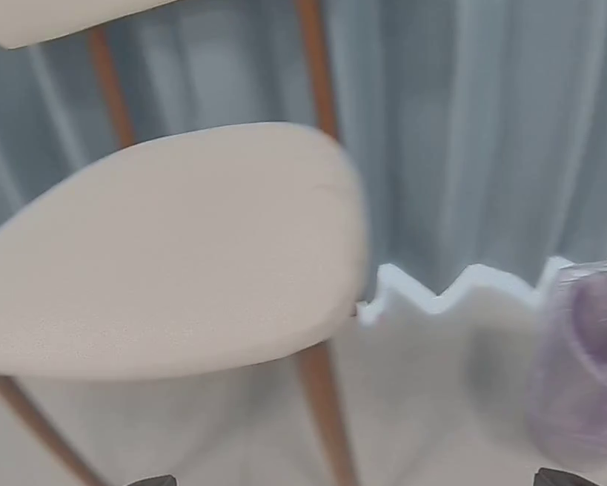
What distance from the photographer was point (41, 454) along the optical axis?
59.8 cm

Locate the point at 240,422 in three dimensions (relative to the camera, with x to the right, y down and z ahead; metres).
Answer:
(-0.114, 0.306, 0.620)

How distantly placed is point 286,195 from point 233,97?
0.35m

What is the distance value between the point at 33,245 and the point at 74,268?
83mm

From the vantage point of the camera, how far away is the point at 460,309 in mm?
743

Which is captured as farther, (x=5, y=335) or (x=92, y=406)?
(x=92, y=406)

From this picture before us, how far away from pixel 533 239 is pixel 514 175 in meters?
0.13

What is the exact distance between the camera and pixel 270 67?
59.3cm

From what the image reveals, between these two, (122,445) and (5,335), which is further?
(122,445)

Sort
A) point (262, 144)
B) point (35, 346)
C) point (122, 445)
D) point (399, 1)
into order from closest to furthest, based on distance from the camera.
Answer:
point (35, 346) < point (262, 144) < point (399, 1) < point (122, 445)

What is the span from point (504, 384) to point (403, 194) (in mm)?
397

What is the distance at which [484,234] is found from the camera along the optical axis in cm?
76.0

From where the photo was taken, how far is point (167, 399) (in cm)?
67.4

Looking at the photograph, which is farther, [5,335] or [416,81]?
[416,81]

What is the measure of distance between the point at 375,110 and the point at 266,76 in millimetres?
190

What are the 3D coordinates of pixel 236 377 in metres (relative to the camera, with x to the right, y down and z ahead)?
(-0.132, 0.253, 0.705)

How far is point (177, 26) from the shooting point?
0.51 meters

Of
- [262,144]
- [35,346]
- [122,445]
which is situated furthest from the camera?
[122,445]

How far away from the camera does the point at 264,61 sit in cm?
58.5

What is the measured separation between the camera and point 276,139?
42.8 centimetres

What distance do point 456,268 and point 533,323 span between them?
195 mm

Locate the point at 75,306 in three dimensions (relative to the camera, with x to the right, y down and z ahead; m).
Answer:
(-0.158, 0.039, 0.244)

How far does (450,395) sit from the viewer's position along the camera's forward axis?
595 mm
